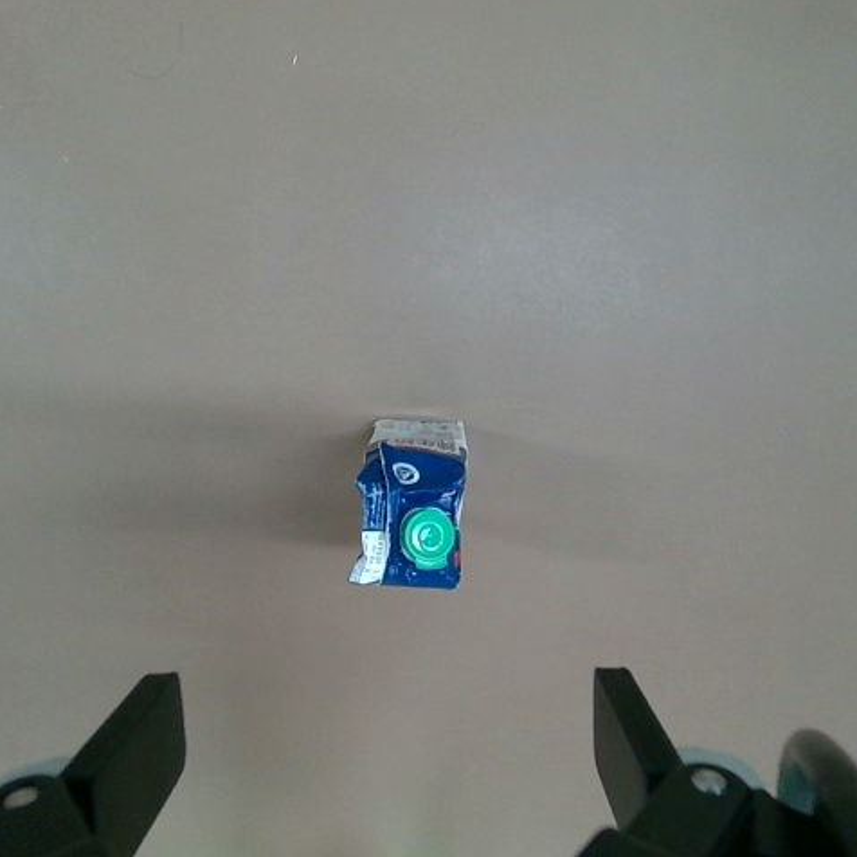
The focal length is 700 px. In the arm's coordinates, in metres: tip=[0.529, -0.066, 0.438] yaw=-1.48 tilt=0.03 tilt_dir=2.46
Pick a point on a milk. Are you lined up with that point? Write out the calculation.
Milk: at (411, 508)
Where the gripper would land: (421, 465)
Offset right in the image ≈ -0.006 m
Offset up in the image ≈ -0.022 m
Image right, in the arm's axes = (cos(yaw), sin(yaw)) = (cos(-1.48), sin(-1.48)) = (0.091, -0.996)
Image up, in the arm's axes = (-sin(yaw), cos(yaw)) = (0.996, 0.091)
Move = offset right × image right + offset up × image up = -0.006 × (0.091, -0.996) + (-0.022) × (0.996, 0.091) = (-0.022, 0.004) m
Target = tip + move = (0.529, -0.066) + (-0.022, 0.004) = (0.507, -0.062) m
Distance to move = √((-0.022)² + 0.004²) = 0.022 m
Lined up (within 0.02 m)? 0.022 ≥ 0.02, so no
